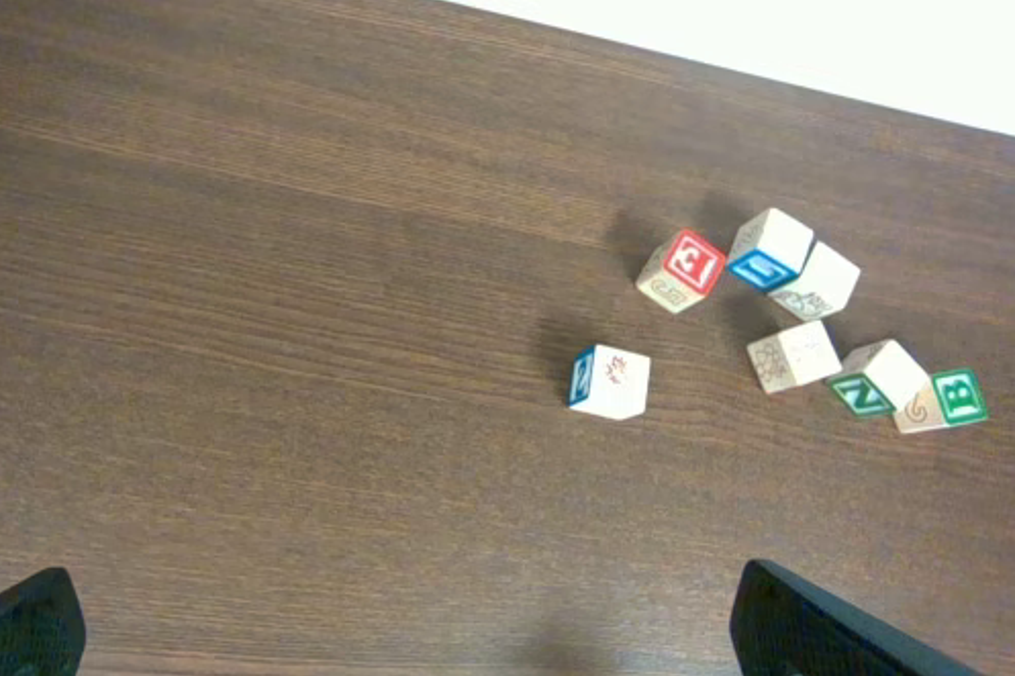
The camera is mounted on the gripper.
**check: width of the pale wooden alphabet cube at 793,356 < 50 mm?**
Yes.

